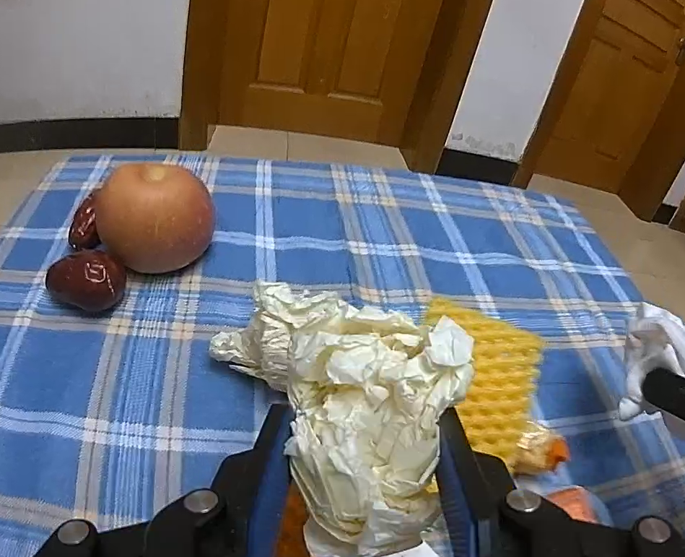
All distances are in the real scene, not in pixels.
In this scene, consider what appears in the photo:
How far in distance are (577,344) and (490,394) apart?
0.515 feet

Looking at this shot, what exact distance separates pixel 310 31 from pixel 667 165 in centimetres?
181.5

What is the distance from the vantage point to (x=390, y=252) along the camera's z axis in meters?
0.317

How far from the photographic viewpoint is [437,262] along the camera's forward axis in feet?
1.049

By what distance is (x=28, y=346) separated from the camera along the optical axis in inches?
7.93

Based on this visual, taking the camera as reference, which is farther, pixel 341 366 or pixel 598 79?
pixel 598 79

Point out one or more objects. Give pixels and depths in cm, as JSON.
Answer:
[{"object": "crumpled cream paper wad", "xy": [367, 397], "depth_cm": 10.1}, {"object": "blue plaid tablecloth", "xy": [50, 404], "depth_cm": 18.1}, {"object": "apple", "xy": [156, 218], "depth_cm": 22.9}]

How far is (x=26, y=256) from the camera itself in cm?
25.1

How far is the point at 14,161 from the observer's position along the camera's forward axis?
1.319 m

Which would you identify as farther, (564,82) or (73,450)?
(564,82)

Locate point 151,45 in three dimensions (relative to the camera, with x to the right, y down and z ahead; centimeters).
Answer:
(-63.7, -77.2, 122.2)

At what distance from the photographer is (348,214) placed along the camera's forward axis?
0.344m

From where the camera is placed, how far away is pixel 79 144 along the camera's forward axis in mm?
1404

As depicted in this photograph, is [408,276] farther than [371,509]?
Yes

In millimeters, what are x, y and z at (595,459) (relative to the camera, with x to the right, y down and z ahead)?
(145, 104, 211)

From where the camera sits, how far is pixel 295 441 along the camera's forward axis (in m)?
0.094

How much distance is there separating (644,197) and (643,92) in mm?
568

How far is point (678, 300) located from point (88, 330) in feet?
6.398
